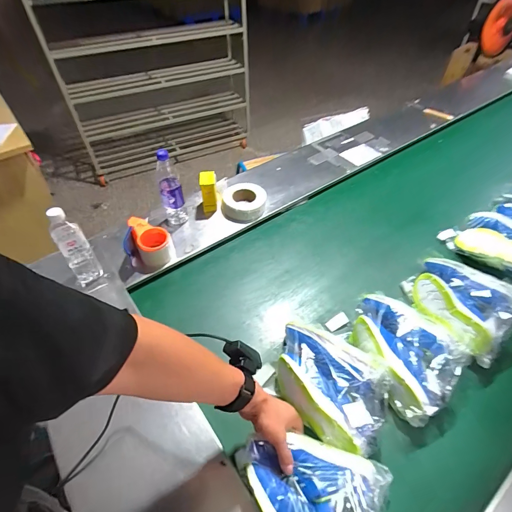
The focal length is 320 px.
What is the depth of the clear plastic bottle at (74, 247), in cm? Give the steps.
Opposite edges: (50, 207), (94, 281)
Physical size: about 20.5 cm
Apparent size = sqrt((94 - 50)^2 + (281 - 207)^2) = 86 px
Distance from the camera = focal length * physical size / apparent size = 320 * 20.5 / 86 = 76.3 cm
